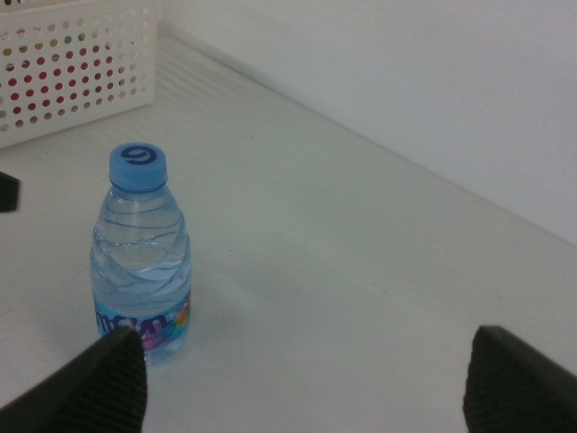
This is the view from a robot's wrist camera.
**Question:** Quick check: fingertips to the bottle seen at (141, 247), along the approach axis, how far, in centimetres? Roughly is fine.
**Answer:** The bottle seen at (141, 247) is 19 centimetres ahead.

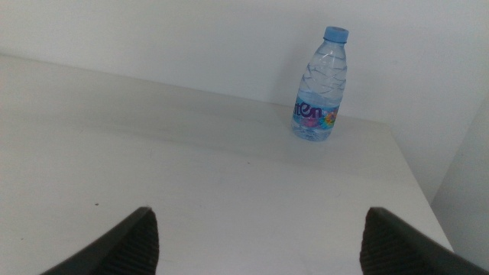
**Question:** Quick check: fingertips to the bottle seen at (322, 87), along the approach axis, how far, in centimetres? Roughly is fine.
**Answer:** The bottle seen at (322, 87) is 39 centimetres ahead.

